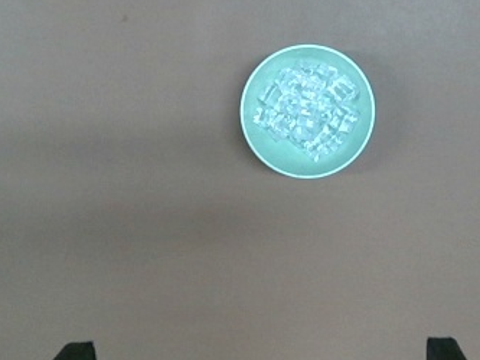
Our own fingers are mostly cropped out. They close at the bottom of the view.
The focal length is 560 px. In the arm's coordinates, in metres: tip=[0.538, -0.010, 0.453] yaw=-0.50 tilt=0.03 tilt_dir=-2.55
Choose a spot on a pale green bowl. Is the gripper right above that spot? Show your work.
Pale green bowl: pixel (284, 157)
Where the gripper would land: (290, 144)
Gap right in the image ≈ -0.005 m
Gap up in the image ≈ -0.013 m
Image right, in the arm's axes = (cos(yaw), sin(yaw)) = (cos(-0.50), sin(-0.50)) = (0.878, -0.479)
Image up, in the arm's axes = (-sin(yaw), cos(yaw)) = (0.479, 0.878)
Move = gap right × image right + gap up × image up = -0.005 × (0.878, -0.479) + (-0.013) × (0.479, 0.878) = (-0.011, -0.009) m
Target = tip + move = (0.538, -0.010) + (-0.011, -0.009) = (0.527, -0.019) m
Length of the move = √((-0.011)² + (-0.009)²) = 0.014 m
Lined up (within 0.02 m)? 0.014 < 0.02, so yes
